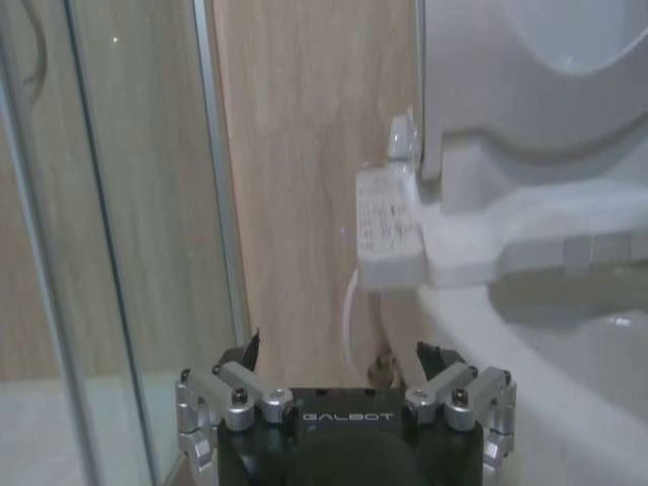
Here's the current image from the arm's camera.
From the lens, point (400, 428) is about 119mm away.
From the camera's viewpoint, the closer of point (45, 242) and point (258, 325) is point (45, 242).
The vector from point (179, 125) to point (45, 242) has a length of 328mm.
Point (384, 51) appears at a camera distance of 704mm.
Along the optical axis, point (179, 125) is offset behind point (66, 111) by 262mm.
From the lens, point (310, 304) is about 779mm away.
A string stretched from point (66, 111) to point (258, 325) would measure 507mm.
